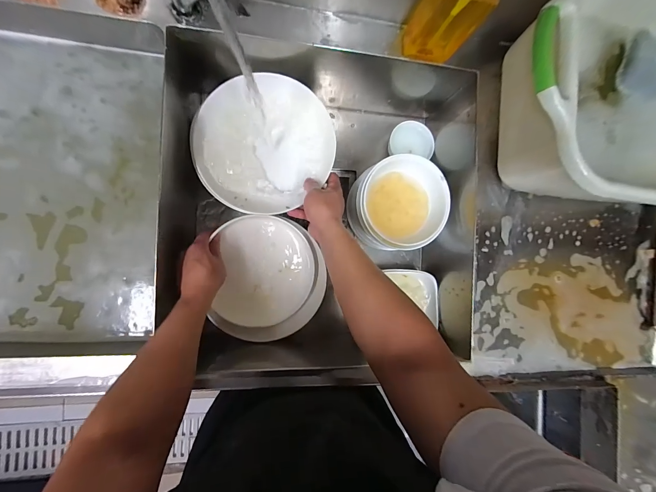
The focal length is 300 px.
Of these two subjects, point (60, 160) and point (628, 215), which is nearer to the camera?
point (60, 160)

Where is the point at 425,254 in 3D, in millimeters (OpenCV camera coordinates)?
(236, 20, 728)

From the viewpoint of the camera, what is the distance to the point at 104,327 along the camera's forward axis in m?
0.501

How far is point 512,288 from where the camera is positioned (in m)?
0.564

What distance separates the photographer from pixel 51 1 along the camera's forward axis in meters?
0.439

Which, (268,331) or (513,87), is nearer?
(513,87)

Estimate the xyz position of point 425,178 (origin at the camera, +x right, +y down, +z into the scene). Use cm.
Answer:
(20.0, -14.0, 61.6)

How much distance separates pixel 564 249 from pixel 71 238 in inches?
35.50

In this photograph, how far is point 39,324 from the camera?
0.498m

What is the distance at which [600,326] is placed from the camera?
1.988 feet

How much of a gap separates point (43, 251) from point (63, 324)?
0.127 m

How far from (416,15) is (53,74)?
616mm

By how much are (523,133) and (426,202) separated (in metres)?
0.201

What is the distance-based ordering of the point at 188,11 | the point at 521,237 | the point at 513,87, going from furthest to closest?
the point at 521,237 > the point at 513,87 > the point at 188,11

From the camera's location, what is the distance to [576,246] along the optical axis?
1.952 feet

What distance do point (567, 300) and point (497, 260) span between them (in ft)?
0.588

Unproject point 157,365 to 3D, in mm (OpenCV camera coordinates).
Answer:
(-214, 150, 377)

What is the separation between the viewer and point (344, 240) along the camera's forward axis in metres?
0.466

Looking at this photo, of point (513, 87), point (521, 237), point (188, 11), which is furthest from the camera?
point (521, 237)

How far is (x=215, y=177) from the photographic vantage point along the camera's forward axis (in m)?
0.562

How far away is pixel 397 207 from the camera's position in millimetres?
642

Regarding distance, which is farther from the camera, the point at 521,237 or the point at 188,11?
the point at 521,237

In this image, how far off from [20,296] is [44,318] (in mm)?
52
